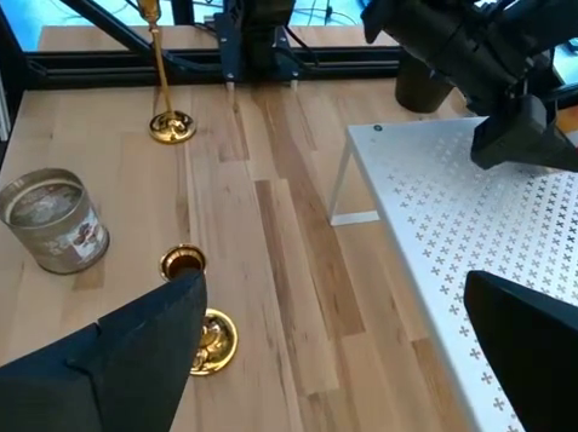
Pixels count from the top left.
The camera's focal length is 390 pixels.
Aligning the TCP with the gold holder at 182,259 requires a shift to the left.
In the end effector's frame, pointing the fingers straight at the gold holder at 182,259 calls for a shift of 10.0 cm left and 7.0 cm down.
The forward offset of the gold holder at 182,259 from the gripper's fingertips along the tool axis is 15.5 cm.
